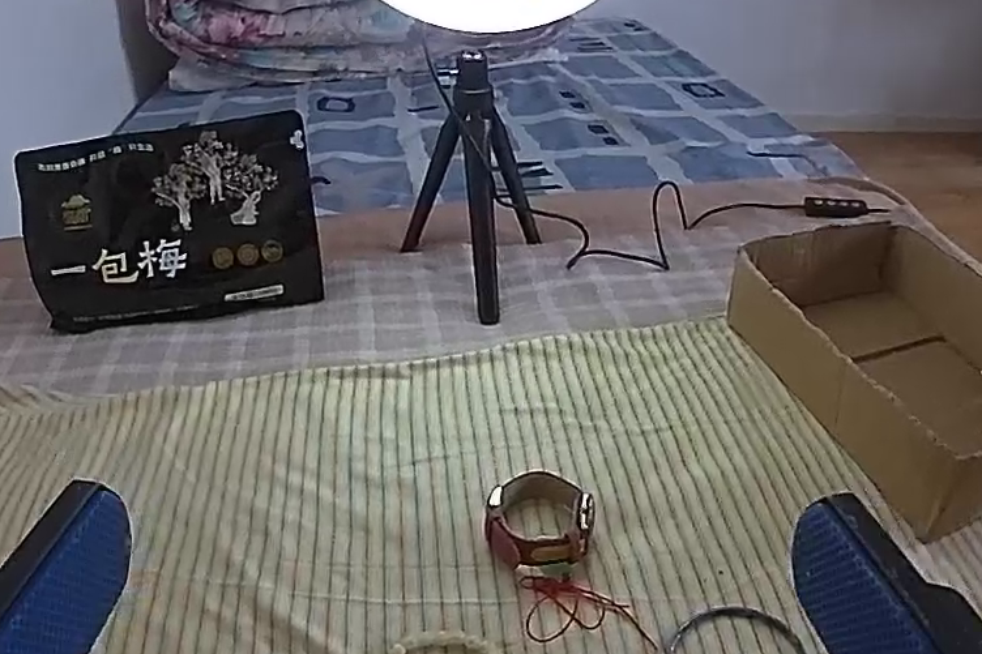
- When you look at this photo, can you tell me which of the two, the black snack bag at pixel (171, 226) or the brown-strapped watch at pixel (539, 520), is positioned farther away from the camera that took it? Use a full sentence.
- Measured from the camera, the farther of the black snack bag at pixel (171, 226) and the brown-strapped watch at pixel (539, 520) is the black snack bag.
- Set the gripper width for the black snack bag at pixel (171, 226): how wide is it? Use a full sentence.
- From the image, the width of the black snack bag at pixel (171, 226) is estimated at 14.8 centimetres.
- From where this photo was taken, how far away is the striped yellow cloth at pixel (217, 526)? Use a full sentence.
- Relative to the camera, the striped yellow cloth at pixel (217, 526) sits at a depth of 41.4 centimetres.
